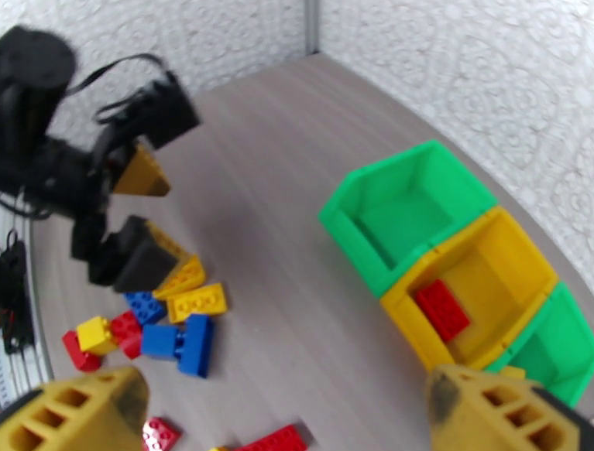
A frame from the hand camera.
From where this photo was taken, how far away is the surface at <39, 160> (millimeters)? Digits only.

162

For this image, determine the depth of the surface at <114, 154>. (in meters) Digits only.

0.223

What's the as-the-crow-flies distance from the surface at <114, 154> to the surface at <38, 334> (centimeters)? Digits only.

30.3

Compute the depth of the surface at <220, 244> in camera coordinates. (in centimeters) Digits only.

38.8

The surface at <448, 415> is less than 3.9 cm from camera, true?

no

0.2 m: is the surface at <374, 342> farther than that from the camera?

yes

